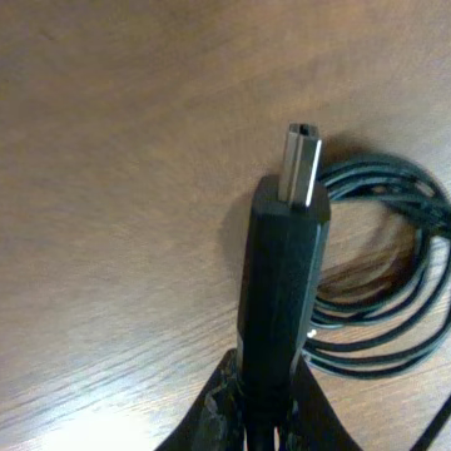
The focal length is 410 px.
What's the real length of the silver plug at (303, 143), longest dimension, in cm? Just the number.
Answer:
1.3
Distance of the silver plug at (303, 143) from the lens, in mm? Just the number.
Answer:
65
